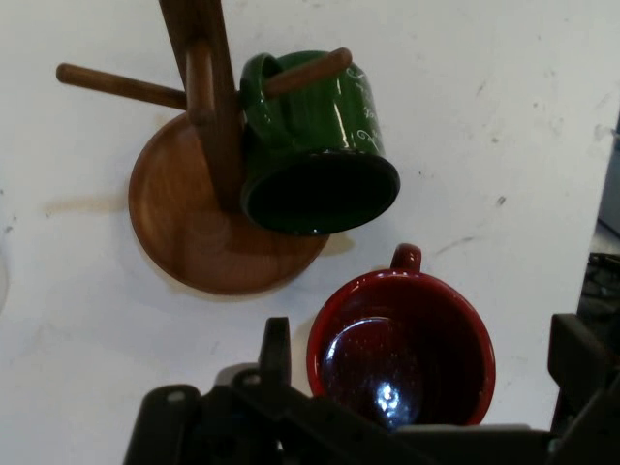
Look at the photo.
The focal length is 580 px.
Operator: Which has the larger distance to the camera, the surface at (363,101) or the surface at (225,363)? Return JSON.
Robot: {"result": "surface at (225,363)"}
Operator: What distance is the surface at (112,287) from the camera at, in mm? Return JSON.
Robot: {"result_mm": 418}
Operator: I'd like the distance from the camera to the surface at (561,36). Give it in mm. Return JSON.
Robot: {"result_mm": 497}
